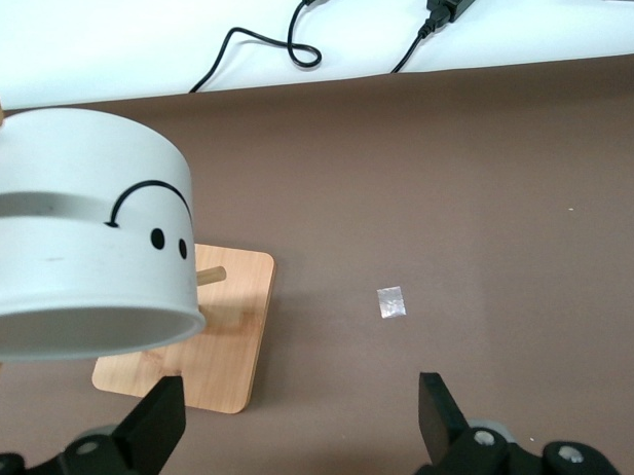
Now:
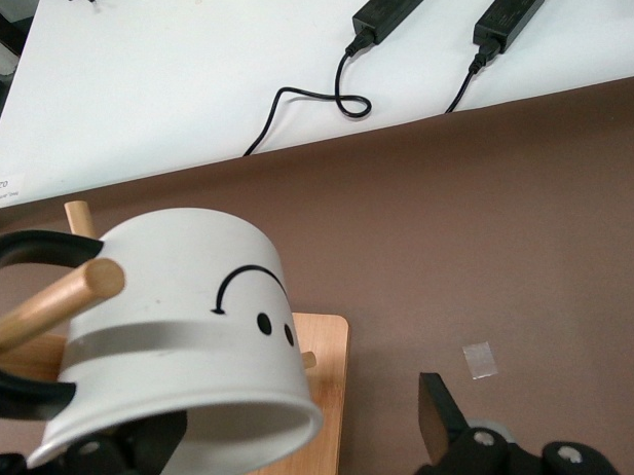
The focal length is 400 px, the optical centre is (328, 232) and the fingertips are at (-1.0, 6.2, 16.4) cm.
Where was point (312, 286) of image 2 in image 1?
[245, 224]
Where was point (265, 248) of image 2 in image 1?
[176, 165]
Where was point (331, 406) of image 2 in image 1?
[250, 335]
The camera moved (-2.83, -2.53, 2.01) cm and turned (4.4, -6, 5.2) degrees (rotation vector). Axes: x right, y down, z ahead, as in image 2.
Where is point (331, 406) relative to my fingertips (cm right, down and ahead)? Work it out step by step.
Match in image 1: (250, 335)
Lens distortion: small
Without the rotation = (250, 335) rotated by (-4.4, 6, -5.2) degrees = (303, 372)
Shift in y = 372 - 406 = -34 px
Pixels from centre = 372 - 232 = 140 px
Depth = (focal length · move down - pixels from centre · move ahead) / shift = (400 · (-2.53) - 140 · 2.01) / (-34) = (-1012 - 281.4) / (-34) = -1293.4 / (-34) = 38.0 cm
Right of the camera = (x - centre x) · depth / focal length = (331 - 328) · 38.0 / 400 = 0.3 cm
Down from the camera = (y - centre y) · depth / focal length = (406 - 232) · 38.0 / 400 = 16.5 cm
From the fingertips = (right, down, depth) - fingertips = (0.3, 16.5, 38.0) - (-1.0, 6.2, 16.4) = (1.3, 10.3, 21.6) cm
Between the fingers? no
